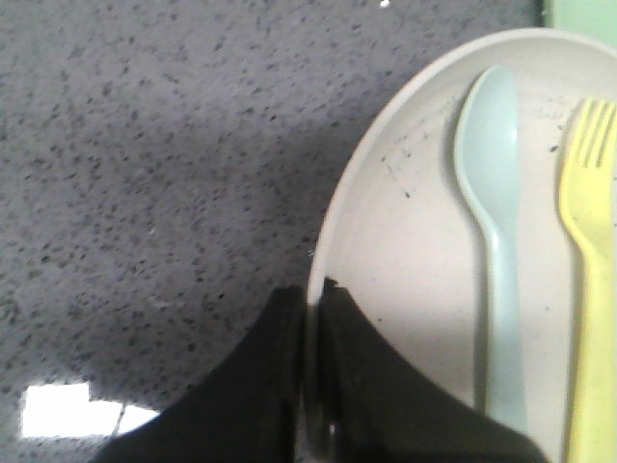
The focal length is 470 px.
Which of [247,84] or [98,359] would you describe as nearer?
[98,359]

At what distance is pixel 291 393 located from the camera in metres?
0.088

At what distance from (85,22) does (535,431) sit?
22.7 cm

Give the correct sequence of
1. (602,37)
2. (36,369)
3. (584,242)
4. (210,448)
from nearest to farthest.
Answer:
(210,448)
(36,369)
(584,242)
(602,37)

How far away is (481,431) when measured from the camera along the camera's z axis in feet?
0.205

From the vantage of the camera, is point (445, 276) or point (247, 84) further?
point (247, 84)

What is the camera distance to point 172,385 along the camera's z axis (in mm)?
167

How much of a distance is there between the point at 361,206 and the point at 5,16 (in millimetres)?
151

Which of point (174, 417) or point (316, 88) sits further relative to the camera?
point (316, 88)

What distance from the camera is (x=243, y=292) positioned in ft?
0.580

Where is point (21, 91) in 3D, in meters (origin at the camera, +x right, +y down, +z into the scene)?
(-0.105, -0.043, 0.174)

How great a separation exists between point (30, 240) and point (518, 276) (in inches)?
6.90

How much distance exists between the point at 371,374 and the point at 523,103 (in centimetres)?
13.5

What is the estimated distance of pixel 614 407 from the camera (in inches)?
7.16

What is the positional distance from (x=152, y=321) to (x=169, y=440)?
0.386 ft

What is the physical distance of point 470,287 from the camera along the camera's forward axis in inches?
6.61

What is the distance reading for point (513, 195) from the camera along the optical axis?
0.174 m

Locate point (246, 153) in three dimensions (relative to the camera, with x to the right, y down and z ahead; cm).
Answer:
(-2.5, -2.2, 18.5)

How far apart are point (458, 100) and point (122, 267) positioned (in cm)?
13.3

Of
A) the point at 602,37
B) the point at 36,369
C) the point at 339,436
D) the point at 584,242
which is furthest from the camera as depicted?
the point at 602,37

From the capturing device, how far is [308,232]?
18.5 centimetres

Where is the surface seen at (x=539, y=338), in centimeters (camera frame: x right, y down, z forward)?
(8.5, 4.7, 17.7)

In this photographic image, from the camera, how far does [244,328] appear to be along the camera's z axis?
0.174 metres
